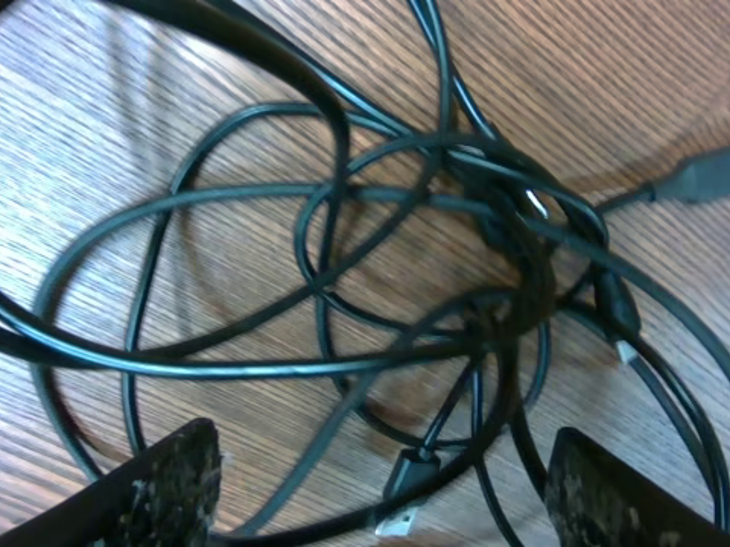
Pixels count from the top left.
- point (x=710, y=459) or point (x=726, y=84) in front: point (x=726, y=84)
- point (x=344, y=233) camera depth: 14 cm
- point (x=482, y=421) distance to camera: 16 cm
- point (x=344, y=233) ↔ point (x=95, y=61) distance: 8 cm
- estimated depth of point (x=388, y=38): 13 cm
- point (x=95, y=61) z-depth: 13 cm
- point (x=574, y=169) depth from viewpoint: 14 cm
